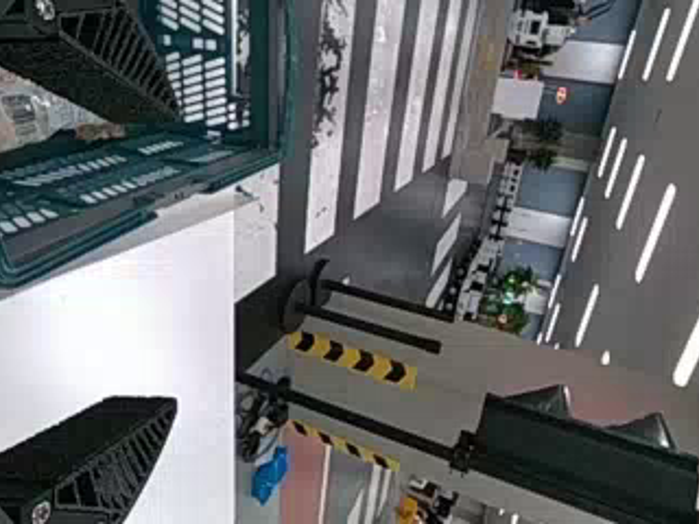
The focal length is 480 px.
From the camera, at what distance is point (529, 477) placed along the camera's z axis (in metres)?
1.648

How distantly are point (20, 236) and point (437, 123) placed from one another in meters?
5.233

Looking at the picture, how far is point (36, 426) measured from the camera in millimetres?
466

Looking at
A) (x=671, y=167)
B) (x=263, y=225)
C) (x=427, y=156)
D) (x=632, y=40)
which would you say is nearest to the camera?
(x=263, y=225)

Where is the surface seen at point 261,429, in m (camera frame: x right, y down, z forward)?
(-0.502, 0.949, 2.691)

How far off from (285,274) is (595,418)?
1.819m

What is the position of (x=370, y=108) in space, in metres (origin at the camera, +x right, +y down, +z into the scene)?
(0.138, -1.032, 3.161)

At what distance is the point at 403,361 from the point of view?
2771mm

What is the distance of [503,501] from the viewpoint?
102.89 inches

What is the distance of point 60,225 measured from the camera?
0.284 meters

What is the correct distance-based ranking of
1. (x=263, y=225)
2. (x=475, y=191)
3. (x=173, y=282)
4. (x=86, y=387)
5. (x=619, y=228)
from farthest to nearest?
(x=475, y=191), (x=619, y=228), (x=263, y=225), (x=173, y=282), (x=86, y=387)

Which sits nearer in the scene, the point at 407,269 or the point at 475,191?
the point at 407,269

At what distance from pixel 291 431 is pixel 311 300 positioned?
999 millimetres

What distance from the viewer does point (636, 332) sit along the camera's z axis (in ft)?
17.768

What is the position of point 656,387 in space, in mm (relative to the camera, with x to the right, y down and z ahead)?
(1794, 737, 2728)

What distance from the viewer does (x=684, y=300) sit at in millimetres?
4240

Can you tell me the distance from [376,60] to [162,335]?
9.345 feet

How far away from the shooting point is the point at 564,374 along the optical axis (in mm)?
2784

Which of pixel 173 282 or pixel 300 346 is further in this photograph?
pixel 300 346

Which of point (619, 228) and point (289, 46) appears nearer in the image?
point (289, 46)

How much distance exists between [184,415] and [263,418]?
2114 millimetres

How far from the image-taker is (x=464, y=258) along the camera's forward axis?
10828 mm

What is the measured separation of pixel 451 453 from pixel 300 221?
1.449 metres
